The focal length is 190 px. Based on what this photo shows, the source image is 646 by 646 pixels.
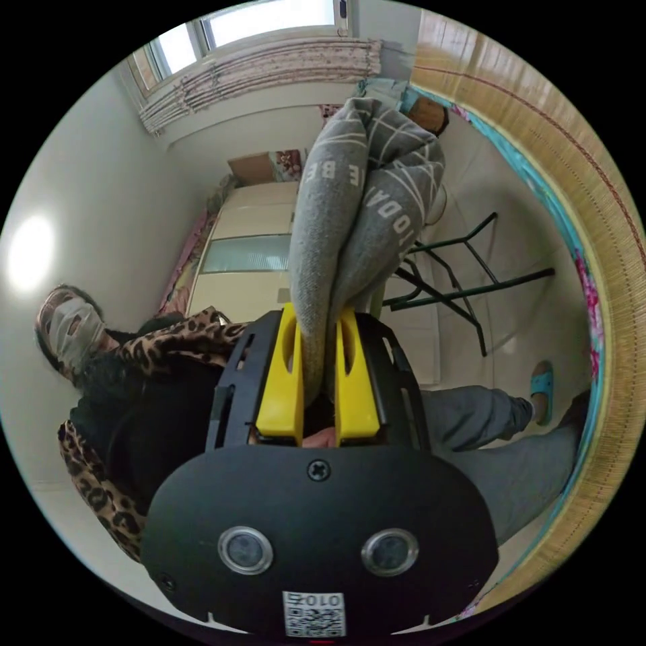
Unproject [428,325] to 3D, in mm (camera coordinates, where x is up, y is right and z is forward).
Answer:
(38, 982, 1559)

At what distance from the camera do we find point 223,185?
6.661ft

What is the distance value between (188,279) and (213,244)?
1.733ft

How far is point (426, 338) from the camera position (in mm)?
1549

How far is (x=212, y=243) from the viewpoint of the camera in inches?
76.61

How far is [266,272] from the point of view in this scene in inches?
70.65

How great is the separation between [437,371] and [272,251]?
199.5cm

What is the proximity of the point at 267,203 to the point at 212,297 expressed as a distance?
1329 mm

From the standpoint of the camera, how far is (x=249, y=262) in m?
1.838

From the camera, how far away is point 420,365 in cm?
152.0

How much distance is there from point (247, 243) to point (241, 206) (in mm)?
685

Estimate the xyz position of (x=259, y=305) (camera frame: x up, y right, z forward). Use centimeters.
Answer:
(22.4, -58.7, 171.8)

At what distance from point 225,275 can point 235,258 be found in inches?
8.75

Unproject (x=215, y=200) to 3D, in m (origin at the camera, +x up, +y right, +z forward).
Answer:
(1.830, -1.507, 2.067)

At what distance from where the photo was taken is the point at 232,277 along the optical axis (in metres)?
1.807

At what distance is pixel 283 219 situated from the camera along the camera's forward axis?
190.7cm

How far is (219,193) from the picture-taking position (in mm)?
2025

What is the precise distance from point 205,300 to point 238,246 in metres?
0.704
